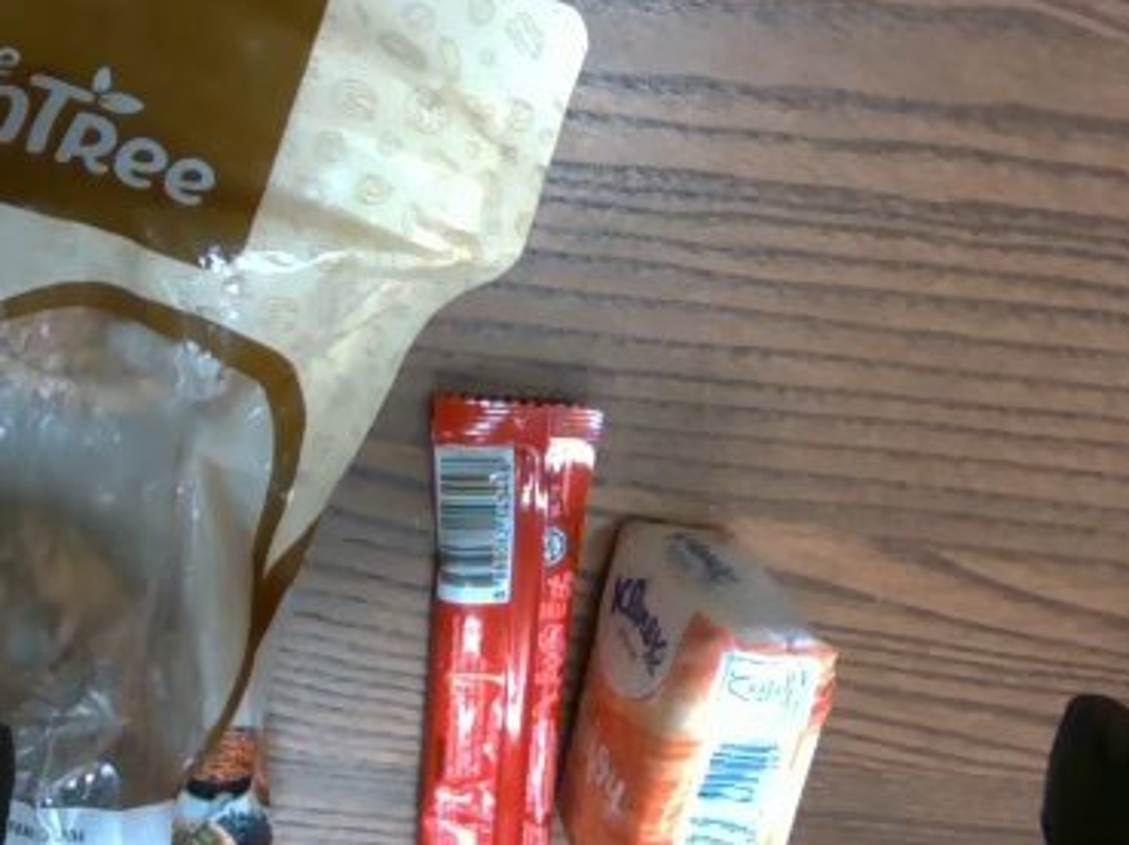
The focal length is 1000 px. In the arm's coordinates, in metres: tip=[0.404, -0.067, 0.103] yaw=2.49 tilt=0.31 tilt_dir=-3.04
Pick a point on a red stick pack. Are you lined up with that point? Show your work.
Red stick pack: at (509, 445)
Going straight down, the gripper lands at: (385, 435)
Error right in the picture ≈ 0.023 m
Error up in the picture ≈ -0.001 m
Picture right, in the arm's axes = (cos(yaw), sin(yaw)) = (cos(2.49), sin(2.49)) = (-0.795, 0.606)
Picture up, in the arm's axes = (-sin(yaw), cos(yaw)) = (-0.606, -0.795)
Move = error right · picture right + error up · picture up = 0.023 · (-0.795, 0.606) + (-0.001) · (-0.606, -0.795) = (-0.018, 0.015) m
Target = tip + move = (0.404, -0.067) + (-0.018, 0.015) = (0.386, -0.052) m
Distance to move = √((-0.018)² + 0.015²) = 0.023 m
Lined up (within 0.02 m)? 0.023 ≥ 0.02, so no
